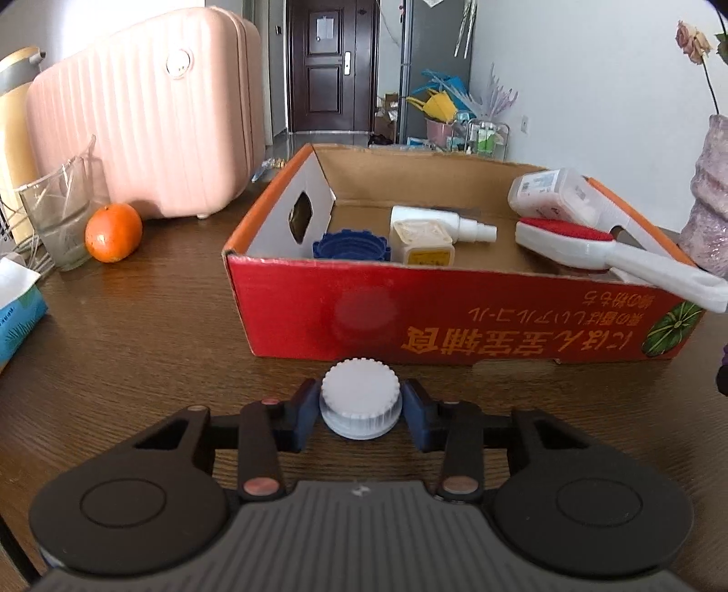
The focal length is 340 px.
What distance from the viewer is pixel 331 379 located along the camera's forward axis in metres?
0.149

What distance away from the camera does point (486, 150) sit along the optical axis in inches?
62.59

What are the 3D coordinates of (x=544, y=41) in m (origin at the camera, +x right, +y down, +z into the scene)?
(0.836, -1.205, 1.041)

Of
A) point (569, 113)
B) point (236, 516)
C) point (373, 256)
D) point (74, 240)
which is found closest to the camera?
point (236, 516)

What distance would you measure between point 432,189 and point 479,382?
9.15 inches

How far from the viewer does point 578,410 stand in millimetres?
163

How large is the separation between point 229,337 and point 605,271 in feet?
0.849

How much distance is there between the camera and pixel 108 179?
28.4 centimetres

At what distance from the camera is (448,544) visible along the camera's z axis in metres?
0.043

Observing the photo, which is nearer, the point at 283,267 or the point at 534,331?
the point at 283,267

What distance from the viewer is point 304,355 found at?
189 millimetres

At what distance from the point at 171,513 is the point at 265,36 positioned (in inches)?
161.62

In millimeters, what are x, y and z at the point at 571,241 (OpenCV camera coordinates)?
(148, -44, 206)

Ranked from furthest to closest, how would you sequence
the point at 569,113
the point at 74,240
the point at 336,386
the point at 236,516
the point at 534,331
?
the point at 569,113, the point at 74,240, the point at 534,331, the point at 336,386, the point at 236,516

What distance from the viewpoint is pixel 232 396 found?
0.563 feet

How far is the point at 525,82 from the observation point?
1329mm

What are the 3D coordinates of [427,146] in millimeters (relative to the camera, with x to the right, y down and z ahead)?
(486, -1180, 2345)

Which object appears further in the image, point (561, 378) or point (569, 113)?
point (569, 113)

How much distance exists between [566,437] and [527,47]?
1923mm

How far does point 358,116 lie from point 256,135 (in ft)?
13.994

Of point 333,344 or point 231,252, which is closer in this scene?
point 231,252

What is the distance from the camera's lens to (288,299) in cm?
16.0

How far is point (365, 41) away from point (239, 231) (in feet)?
14.778
